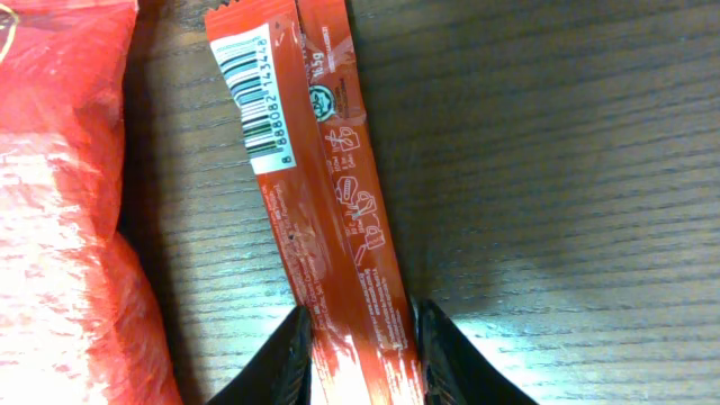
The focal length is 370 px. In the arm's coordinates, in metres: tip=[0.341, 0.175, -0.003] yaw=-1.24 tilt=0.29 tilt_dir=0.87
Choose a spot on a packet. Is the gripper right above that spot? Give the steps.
Packet: at (253, 26)
Where the gripper would land: (356, 331)
Error right in the picture ≈ -0.024 m
Error up in the picture ≈ 0.075 m
Picture right, in the arm's axes = (cos(yaw), sin(yaw)) = (cos(-1.24), sin(-1.24)) = (0.325, -0.946)
Picture up, in the arm's axes = (-sin(yaw), cos(yaw)) = (0.946, 0.325)
Move = error right × picture right + error up × picture up = -0.024 × (0.325, -0.946) + 0.075 × (0.946, 0.325) = (0.063, 0.047) m
New position = tip + move = (0.341, 0.175) + (0.063, 0.047) = (0.404, 0.222) m
Length of the move = √(0.063² + 0.047²) = 0.079 m
Lined up (within 0.02 m)? 0.079 ≥ 0.02, so no
